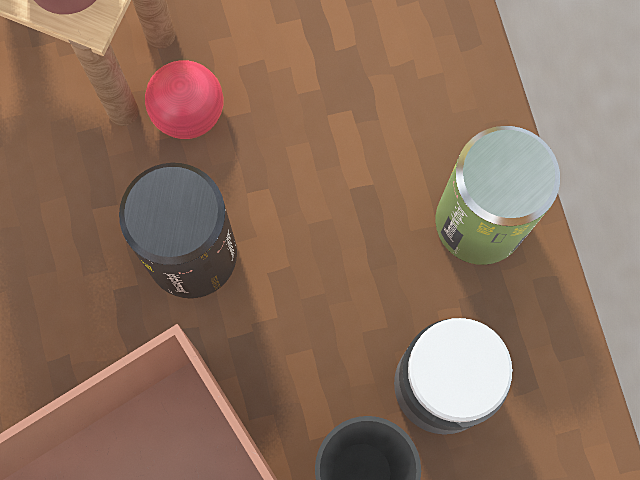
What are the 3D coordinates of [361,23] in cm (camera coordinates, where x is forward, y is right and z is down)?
(83.2, 3.2, -16.7)

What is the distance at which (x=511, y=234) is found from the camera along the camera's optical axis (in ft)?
2.283

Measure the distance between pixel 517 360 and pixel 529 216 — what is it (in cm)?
14.3

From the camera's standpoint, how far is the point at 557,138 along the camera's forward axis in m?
1.645

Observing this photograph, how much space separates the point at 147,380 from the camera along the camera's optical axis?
0.733m

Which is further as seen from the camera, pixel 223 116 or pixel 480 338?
pixel 223 116

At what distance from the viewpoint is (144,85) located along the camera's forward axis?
0.818 m

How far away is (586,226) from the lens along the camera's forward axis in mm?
1613

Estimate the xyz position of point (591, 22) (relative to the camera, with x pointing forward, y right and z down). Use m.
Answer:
(1.386, 0.349, -0.279)

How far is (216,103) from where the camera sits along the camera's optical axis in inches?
30.42

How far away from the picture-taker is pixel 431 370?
671 millimetres

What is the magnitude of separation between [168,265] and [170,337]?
4.6 cm

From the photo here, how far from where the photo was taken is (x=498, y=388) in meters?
0.668

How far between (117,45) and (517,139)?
32.6 centimetres

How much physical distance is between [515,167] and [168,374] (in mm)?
281

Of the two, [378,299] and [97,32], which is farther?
[378,299]

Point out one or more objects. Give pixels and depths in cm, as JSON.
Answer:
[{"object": "jar", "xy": [453, 376], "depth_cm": 67.0}]
